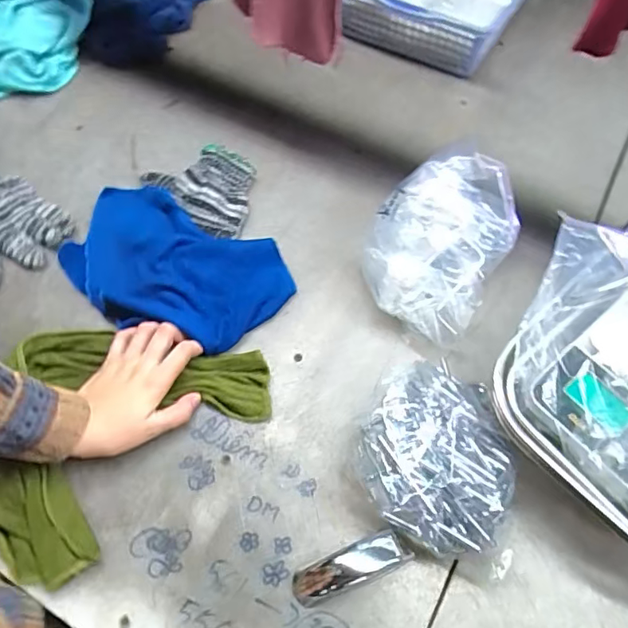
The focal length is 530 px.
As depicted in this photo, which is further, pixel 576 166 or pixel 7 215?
pixel 576 166

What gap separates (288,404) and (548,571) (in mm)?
286

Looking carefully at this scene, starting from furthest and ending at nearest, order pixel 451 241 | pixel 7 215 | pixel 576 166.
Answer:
1. pixel 576 166
2. pixel 7 215
3. pixel 451 241

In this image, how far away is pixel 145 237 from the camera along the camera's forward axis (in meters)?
0.619

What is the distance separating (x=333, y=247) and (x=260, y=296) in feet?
0.381

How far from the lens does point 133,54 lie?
2.729 ft

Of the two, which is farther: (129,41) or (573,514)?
(129,41)

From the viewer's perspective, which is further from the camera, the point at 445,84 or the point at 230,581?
the point at 445,84

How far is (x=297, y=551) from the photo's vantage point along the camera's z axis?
0.489 m

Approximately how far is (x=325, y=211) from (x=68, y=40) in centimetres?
48.6

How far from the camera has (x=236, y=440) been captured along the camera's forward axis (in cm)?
53.3

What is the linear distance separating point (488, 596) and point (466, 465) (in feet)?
0.386

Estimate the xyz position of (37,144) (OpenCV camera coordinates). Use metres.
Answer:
(-0.388, -0.238, 0.752)

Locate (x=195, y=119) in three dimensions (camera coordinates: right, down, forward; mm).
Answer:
(-170, -280, 767)

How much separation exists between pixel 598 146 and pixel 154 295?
2.174ft

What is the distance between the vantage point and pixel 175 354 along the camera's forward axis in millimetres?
535

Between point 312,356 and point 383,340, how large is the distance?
0.263 feet

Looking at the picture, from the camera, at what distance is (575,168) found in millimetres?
763

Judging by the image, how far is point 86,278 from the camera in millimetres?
615

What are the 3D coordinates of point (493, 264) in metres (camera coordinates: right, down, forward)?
(0.203, -0.055, 0.603)

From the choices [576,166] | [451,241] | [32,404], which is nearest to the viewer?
[32,404]

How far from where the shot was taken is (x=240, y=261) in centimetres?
61.8

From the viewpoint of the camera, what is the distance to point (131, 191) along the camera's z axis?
685 millimetres
